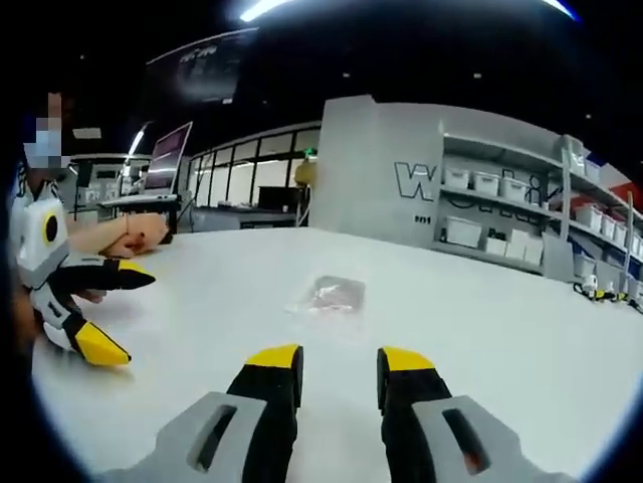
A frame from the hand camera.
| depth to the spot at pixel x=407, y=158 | 244 centimetres |
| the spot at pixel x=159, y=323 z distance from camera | 16 centimetres |
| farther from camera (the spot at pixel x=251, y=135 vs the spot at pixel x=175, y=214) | the spot at pixel x=251, y=135 |
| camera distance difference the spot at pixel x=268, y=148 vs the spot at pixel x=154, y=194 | 342 centimetres |
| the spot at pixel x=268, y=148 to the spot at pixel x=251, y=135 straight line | 66 centimetres |
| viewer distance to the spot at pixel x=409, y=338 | 21 centimetres |
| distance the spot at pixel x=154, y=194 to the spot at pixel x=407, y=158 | 267 centimetres |
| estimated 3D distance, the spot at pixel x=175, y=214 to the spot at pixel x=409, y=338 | 86 centimetres |
